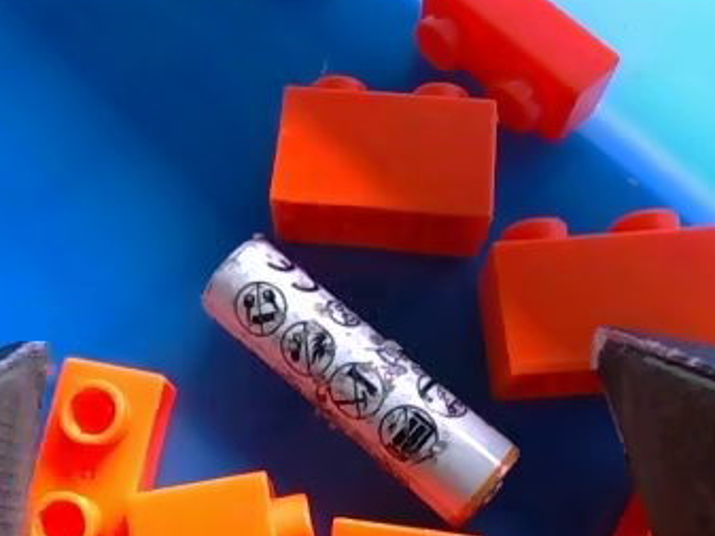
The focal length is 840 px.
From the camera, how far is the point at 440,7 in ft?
0.444

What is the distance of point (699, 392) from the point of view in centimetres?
8.4

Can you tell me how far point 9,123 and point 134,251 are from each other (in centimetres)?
3.5

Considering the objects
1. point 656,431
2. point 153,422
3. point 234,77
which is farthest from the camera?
point 234,77

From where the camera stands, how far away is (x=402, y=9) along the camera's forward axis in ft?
0.489

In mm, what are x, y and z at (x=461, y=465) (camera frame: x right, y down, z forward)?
(13, 26, 111)

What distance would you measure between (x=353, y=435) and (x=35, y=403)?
44mm

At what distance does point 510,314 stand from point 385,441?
0.98 inches

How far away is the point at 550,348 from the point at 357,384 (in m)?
0.027

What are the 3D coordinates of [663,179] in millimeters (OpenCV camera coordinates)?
(46, -13, 136)

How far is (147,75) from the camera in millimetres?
144

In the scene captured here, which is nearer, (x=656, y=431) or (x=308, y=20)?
(x=656, y=431)

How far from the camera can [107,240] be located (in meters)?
0.132

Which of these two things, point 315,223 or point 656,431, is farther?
point 315,223

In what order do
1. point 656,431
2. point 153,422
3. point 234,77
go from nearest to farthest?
point 656,431 < point 153,422 < point 234,77

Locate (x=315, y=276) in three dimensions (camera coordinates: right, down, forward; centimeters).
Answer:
(-0.7, 0.1, 13.4)

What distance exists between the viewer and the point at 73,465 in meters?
0.113

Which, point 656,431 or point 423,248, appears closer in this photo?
point 656,431

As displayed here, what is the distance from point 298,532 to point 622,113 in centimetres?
8.3

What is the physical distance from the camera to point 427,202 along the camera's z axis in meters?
0.124

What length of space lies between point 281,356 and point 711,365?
5.5 cm

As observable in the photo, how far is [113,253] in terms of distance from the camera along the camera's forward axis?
13.1cm

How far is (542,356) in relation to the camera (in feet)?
0.386
